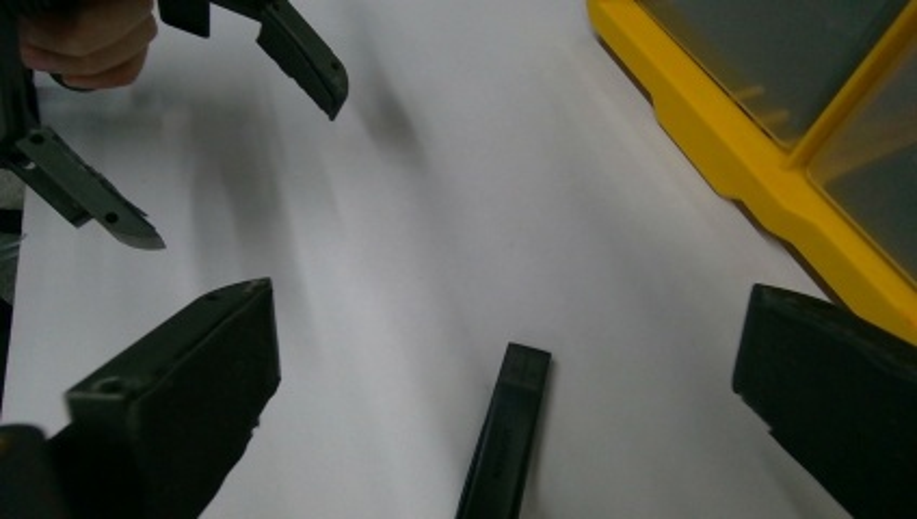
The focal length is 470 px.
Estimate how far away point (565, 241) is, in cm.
19.7
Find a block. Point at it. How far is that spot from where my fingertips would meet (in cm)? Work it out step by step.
Where the fingertips would meet: pixel (494, 286), depth ≈ 11.2 cm
Block: pixel (504, 437), depth ≈ 15.2 cm
Ahead = object depth - fingertip depth = 15.2 - 11.2 = 4.0 cm
Right of the fingertips ≈ 0.7 cm
Down from the fingertips ≈ 5.1 cm
Total distance = √(ahead² + right² + down²) = √(4.0² + 0.7² + 5.1²) = 6.5 cm
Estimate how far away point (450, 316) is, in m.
0.185
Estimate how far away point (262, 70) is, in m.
0.271
